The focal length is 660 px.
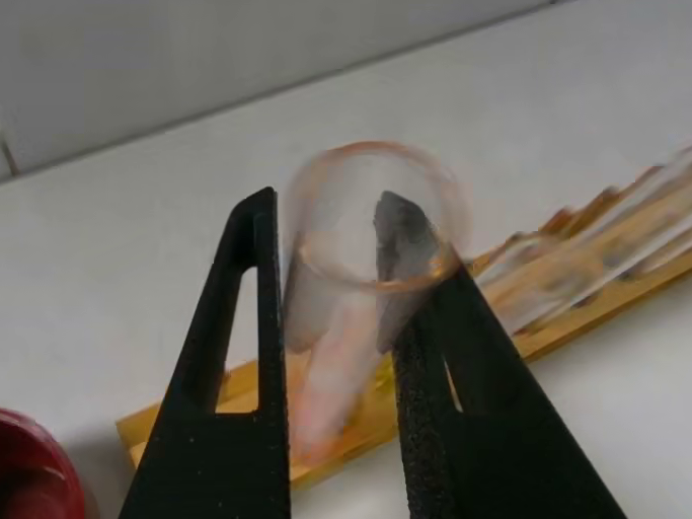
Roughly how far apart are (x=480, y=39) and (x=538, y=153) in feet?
0.33

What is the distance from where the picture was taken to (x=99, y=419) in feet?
1.01

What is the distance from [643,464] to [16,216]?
35.8 cm

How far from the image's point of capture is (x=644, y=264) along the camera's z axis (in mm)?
304

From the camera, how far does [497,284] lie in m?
0.28

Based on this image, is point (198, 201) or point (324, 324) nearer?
point (324, 324)

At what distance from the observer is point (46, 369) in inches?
12.28

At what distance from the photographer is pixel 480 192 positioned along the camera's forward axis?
1.345ft

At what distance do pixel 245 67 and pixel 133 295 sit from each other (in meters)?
0.15

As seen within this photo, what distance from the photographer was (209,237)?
0.36m

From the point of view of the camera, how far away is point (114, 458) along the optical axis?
30.1cm

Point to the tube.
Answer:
(329, 351)

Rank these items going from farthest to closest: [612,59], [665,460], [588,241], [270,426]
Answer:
[612,59] → [665,460] → [588,241] → [270,426]

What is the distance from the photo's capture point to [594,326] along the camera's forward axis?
1.269 feet

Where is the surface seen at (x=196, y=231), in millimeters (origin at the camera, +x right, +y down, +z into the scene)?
(-85, -16, 361)

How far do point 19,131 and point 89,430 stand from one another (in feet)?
0.53

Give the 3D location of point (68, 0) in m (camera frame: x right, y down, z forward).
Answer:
(-0.125, -0.117, 0.278)

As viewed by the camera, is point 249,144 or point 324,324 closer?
point 324,324
